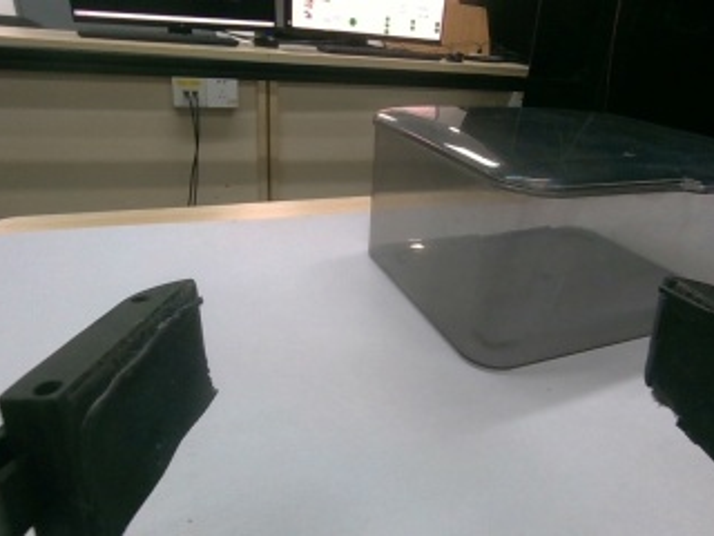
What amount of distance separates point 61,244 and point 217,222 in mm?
110

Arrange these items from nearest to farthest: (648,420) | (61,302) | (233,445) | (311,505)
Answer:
1. (311,505)
2. (233,445)
3. (648,420)
4. (61,302)

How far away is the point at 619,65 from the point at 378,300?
1.387 metres

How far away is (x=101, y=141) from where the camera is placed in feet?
4.253

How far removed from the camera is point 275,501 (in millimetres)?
177

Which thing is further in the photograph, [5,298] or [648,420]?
[5,298]

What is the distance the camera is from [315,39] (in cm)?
169.2

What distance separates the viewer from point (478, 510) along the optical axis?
17.8 cm

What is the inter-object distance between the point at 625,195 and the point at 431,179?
0.316ft

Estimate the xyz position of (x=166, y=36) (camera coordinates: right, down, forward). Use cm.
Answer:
(-55.1, -66.9, 142.2)

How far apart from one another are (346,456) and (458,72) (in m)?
1.293

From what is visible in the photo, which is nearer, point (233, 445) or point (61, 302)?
point (233, 445)

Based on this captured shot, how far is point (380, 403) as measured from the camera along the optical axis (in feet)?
0.739

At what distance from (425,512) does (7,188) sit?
57.02 inches

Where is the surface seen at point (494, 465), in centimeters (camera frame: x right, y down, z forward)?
(5.6, 8.1, 19.6)

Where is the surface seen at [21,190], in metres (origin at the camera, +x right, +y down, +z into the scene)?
(-0.863, -0.198, 1.276)

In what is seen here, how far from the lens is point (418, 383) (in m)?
0.239

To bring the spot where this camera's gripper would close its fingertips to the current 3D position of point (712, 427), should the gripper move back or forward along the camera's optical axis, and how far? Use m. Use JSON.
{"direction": "back", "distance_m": 0.037}

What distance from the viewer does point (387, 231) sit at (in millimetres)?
328

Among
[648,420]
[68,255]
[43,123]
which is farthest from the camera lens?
[43,123]

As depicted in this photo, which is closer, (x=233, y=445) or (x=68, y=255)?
(x=233, y=445)

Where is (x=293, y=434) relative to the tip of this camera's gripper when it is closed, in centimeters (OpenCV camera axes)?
(-4.1, 6.3, 9.3)

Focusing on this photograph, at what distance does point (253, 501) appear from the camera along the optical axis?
177mm

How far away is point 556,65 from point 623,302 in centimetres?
132.2

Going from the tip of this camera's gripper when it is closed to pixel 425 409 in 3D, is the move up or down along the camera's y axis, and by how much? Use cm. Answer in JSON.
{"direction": "down", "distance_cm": 5.8}

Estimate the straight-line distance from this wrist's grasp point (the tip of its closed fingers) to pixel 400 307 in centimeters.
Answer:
19.1

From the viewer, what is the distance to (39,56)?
1.154 m
